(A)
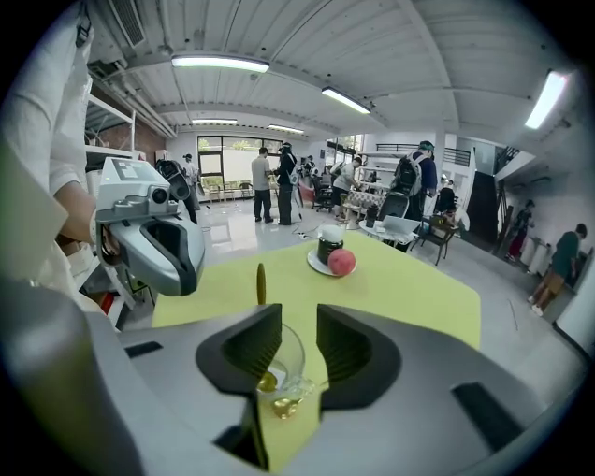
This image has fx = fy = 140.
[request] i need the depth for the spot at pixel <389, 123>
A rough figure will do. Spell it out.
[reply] Eight feet
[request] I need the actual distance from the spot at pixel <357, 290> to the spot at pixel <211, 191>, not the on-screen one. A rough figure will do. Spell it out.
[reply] Seventeen feet
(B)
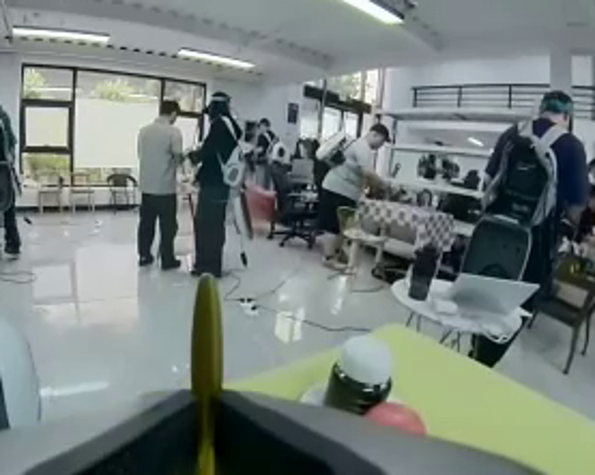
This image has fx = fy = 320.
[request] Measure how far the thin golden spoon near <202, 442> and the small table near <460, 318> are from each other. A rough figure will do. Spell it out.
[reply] Four feet
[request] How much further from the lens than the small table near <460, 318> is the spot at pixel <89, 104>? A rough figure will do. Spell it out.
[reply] Nine feet
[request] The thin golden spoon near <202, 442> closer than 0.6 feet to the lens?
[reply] Yep
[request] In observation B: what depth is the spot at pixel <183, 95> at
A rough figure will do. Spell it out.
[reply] Fifteen feet
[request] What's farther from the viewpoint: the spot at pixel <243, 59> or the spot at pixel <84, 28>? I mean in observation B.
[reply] The spot at pixel <243, 59>
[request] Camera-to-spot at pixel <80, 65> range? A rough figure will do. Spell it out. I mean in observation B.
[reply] Twelve feet
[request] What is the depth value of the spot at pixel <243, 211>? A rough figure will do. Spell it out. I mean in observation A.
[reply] Eleven feet
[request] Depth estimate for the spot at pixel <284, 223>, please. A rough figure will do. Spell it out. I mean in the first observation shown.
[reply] Nine feet
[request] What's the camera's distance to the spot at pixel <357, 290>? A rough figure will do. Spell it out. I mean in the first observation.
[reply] One foot
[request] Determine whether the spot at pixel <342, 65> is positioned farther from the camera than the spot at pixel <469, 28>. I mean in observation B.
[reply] Yep
